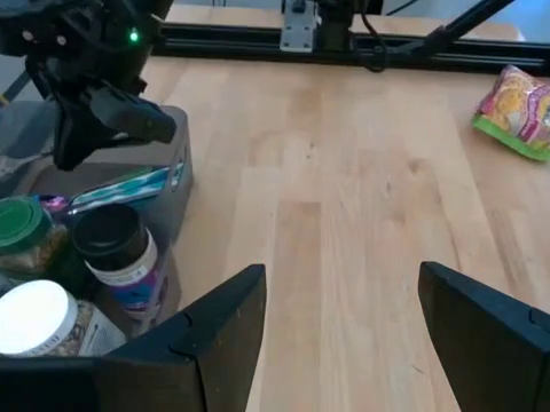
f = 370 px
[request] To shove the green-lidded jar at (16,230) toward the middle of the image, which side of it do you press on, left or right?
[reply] left
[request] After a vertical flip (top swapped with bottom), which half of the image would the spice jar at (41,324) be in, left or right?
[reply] left
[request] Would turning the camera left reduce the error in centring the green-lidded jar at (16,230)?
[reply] yes
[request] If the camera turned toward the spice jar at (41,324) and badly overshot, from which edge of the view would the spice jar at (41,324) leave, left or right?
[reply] right
